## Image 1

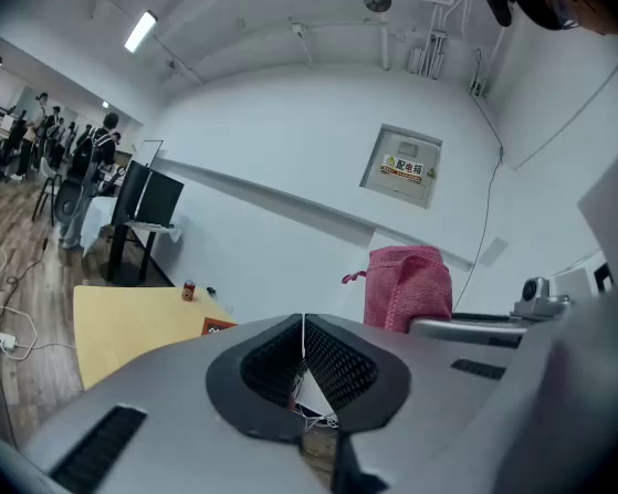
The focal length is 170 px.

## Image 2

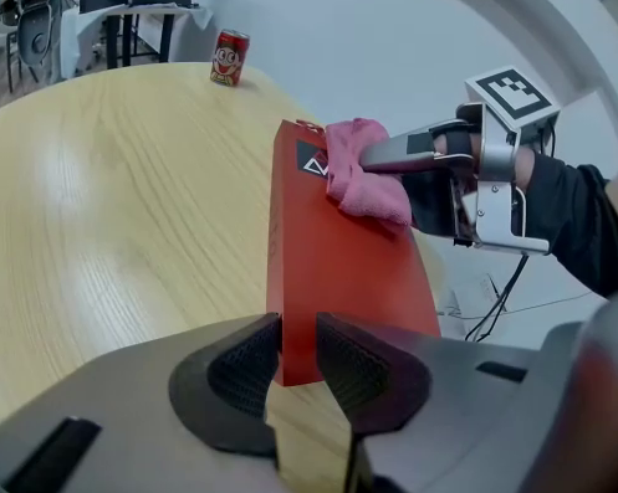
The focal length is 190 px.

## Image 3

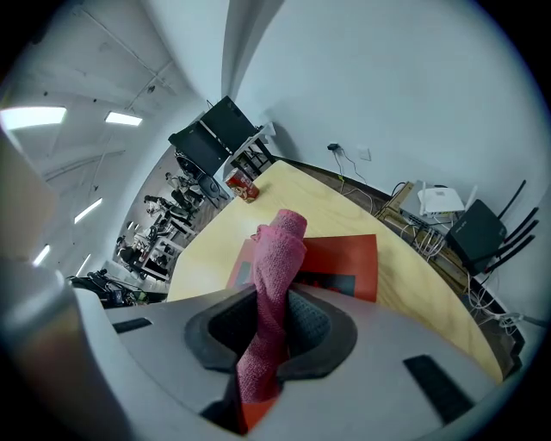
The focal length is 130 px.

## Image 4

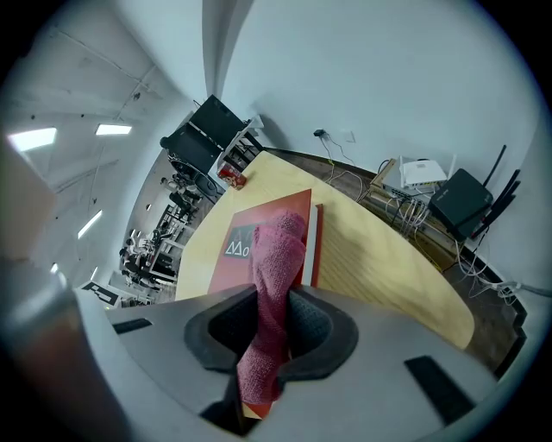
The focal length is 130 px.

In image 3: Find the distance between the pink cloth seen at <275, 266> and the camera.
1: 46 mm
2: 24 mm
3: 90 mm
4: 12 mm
3
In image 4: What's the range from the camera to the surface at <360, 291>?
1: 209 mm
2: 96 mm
2
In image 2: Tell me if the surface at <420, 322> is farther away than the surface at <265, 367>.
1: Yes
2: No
1
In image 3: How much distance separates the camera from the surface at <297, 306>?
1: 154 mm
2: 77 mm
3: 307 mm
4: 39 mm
2
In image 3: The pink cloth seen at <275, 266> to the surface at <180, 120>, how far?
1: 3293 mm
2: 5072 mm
2
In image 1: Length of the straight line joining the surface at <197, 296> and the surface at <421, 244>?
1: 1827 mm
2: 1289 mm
2
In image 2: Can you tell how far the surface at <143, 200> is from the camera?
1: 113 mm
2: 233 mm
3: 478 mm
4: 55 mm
1
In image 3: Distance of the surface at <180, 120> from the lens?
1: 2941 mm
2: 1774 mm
1
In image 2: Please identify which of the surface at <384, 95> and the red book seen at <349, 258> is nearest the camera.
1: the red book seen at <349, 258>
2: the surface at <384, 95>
1
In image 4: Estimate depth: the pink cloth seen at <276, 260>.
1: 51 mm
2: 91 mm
2
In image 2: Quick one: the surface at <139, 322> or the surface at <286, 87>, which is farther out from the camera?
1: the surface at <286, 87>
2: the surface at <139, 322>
1
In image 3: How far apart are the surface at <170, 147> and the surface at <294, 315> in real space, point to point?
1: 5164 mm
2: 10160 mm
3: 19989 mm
1
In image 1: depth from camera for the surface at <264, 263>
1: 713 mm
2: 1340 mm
2
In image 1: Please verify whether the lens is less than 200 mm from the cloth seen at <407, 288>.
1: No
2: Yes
2
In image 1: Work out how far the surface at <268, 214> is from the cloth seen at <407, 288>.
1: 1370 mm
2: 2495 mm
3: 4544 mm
1
